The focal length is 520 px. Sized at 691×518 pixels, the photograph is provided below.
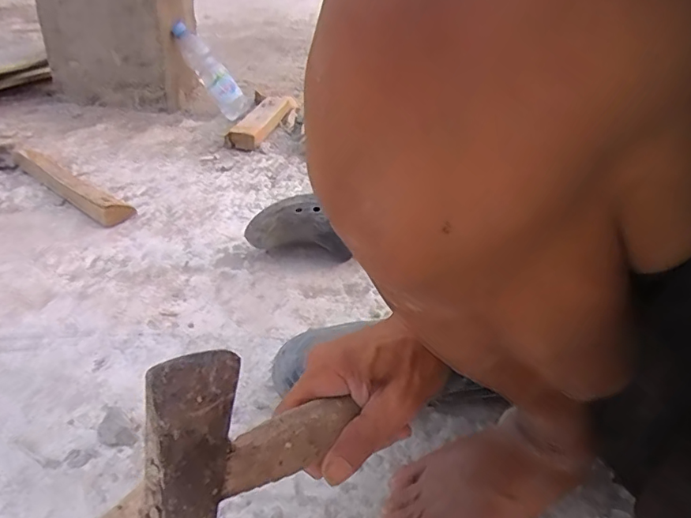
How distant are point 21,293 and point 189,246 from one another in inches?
8.42

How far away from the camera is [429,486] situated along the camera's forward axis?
16.80 inches

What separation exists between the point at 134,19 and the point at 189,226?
60.6 cm

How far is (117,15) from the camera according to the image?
3.578 feet

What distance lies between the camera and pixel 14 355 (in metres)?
0.544

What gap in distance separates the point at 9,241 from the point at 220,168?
1.220ft

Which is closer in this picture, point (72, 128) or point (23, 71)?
point (72, 128)

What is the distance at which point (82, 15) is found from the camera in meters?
1.078

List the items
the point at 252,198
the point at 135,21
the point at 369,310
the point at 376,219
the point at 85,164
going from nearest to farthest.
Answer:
the point at 376,219 < the point at 369,310 < the point at 252,198 < the point at 85,164 < the point at 135,21

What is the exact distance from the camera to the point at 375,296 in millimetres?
667

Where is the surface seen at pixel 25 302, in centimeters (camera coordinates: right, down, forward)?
(-38.5, 5.3, 61.9)

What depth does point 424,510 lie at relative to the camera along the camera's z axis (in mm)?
408

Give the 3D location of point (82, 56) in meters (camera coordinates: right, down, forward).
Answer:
(-0.579, -0.446, 1.134)

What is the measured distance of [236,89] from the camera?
1.201 m

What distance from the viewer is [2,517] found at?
399 mm

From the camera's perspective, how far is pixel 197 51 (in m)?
1.145

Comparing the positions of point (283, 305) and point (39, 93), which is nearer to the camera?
point (283, 305)

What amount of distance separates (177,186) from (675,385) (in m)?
0.784

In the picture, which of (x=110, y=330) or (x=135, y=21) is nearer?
(x=110, y=330)

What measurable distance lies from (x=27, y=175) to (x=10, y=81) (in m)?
0.520

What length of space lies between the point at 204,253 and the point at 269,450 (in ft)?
1.593

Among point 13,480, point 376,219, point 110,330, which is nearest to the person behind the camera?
point 376,219

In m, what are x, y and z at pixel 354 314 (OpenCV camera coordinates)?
(0.011, 0.069, 0.641)
